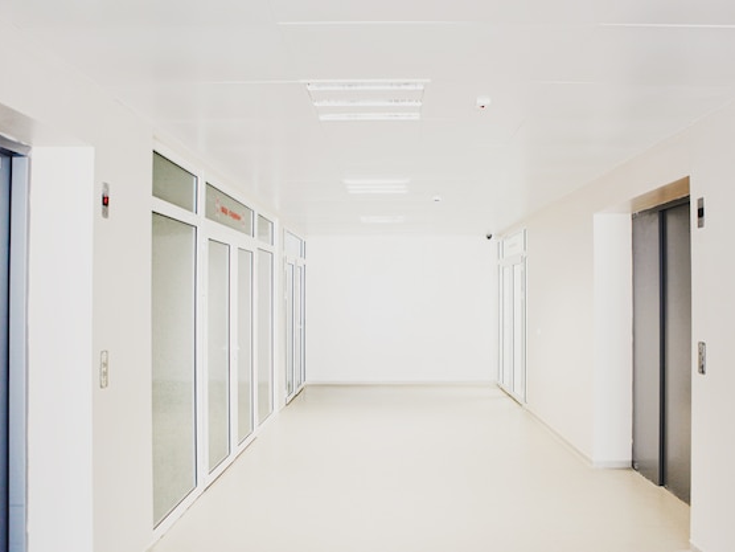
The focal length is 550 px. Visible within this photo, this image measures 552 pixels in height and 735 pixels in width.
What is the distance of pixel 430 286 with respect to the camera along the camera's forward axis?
11412mm

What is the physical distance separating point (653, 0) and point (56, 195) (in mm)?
2975

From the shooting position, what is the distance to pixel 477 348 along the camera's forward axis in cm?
1131

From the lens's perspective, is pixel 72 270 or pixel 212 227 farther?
pixel 212 227

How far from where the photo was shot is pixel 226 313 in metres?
5.85

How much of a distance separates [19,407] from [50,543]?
29.2 inches

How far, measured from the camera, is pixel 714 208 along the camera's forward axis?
11.4 ft

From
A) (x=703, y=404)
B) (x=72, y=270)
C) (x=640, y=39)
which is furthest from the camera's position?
(x=703, y=404)

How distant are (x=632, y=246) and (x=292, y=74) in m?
4.21

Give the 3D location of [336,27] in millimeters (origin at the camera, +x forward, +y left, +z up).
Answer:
(2394, 134, 1081)

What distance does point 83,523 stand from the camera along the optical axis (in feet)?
9.70

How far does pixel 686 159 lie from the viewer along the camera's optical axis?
386 cm

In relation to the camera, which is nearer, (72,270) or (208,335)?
(72,270)

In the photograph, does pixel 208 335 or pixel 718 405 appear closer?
pixel 718 405

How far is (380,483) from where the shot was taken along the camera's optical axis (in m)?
5.23

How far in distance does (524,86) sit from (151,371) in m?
3.03

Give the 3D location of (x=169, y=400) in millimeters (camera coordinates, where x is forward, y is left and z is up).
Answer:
(4356, 1548, -975)

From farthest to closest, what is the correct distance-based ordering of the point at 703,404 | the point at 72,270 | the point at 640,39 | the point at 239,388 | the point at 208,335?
the point at 239,388, the point at 208,335, the point at 703,404, the point at 72,270, the point at 640,39

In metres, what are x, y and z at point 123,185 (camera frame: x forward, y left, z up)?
(3.33, 1.46, 0.54)

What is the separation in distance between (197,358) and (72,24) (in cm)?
312

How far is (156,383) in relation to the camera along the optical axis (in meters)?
4.12

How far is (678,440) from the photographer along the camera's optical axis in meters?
4.77

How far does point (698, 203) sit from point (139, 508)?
4208 mm
